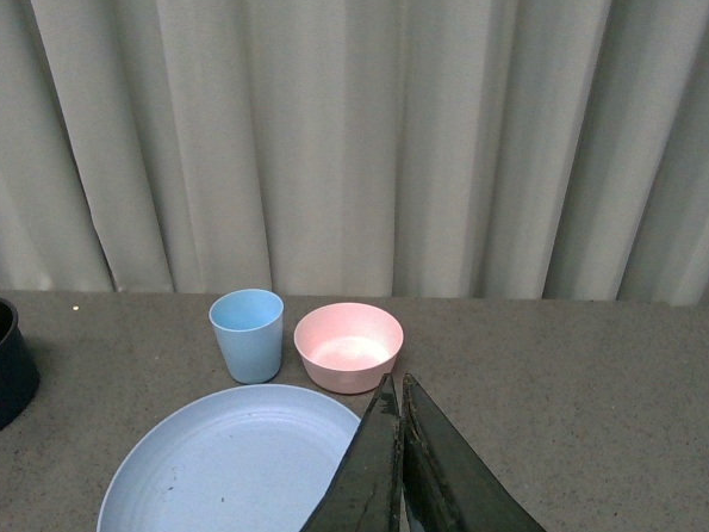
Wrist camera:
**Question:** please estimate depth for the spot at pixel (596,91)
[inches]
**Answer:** 22.7 inches

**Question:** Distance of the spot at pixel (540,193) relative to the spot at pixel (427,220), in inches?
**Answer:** 5.7 inches

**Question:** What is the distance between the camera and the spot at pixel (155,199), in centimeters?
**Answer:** 62.9 centimeters

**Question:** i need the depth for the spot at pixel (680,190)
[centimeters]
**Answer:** 61.4 centimeters

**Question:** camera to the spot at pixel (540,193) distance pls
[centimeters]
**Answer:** 60.9 centimeters

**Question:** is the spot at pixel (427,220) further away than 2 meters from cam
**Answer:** No

